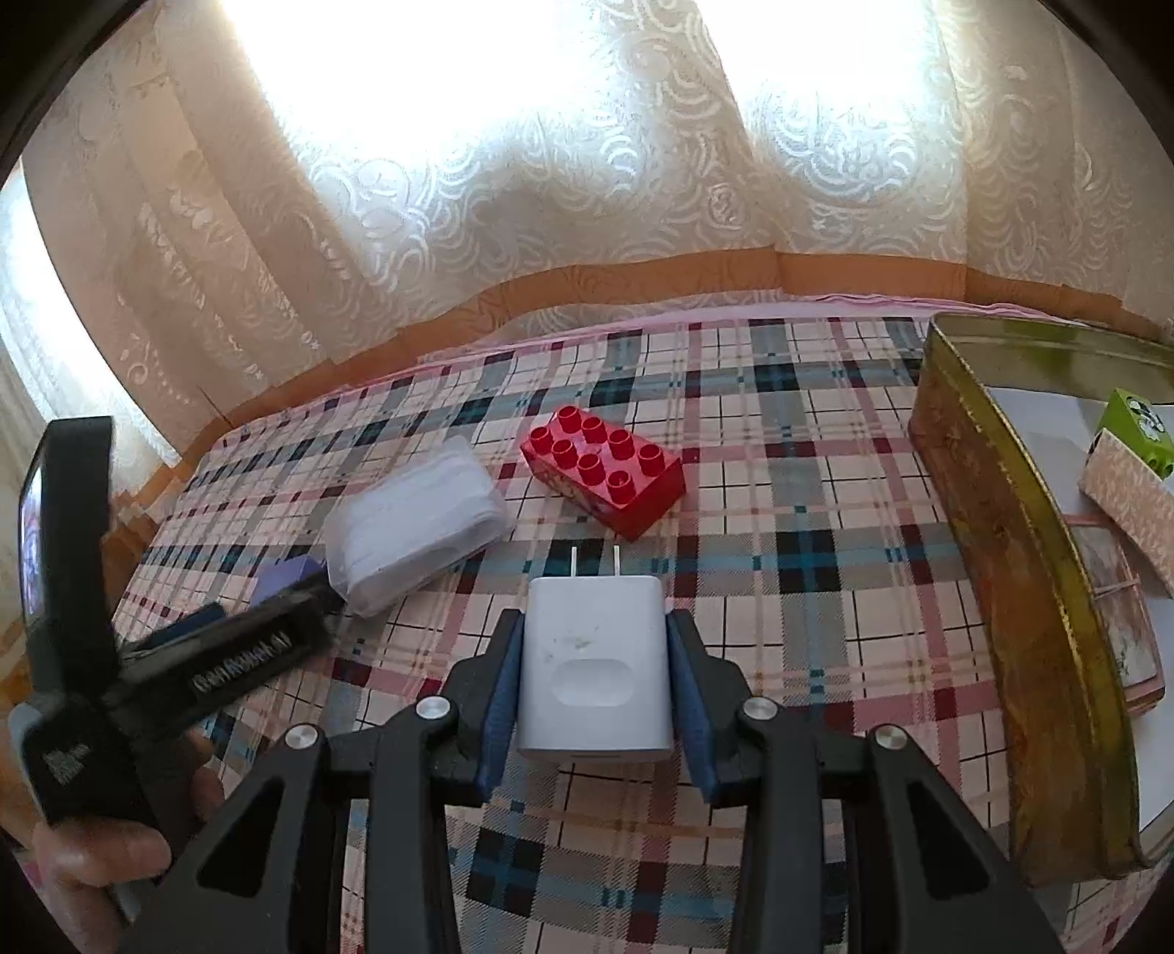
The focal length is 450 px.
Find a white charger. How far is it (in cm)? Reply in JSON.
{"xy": [593, 697], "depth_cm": 9.7}
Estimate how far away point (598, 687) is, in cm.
9.8
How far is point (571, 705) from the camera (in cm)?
9.6
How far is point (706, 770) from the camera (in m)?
0.07
